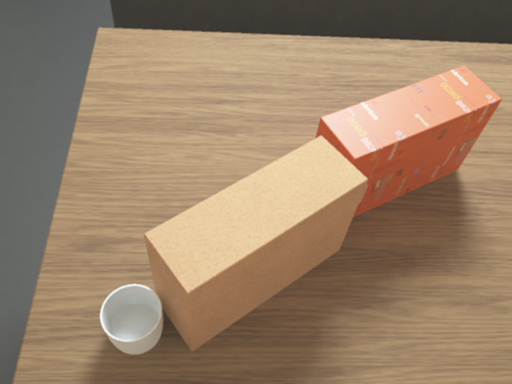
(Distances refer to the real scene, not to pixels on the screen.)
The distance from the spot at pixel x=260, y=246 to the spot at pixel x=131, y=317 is 15.3cm.
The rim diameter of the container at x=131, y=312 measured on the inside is 4.7cm.
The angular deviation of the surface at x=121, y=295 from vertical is 2 degrees.
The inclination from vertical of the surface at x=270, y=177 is 90 degrees.
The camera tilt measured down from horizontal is 54 degrees.
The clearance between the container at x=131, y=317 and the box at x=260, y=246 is 0.4cm.
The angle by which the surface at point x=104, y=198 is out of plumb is 90 degrees.
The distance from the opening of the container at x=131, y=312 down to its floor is 3.3cm.
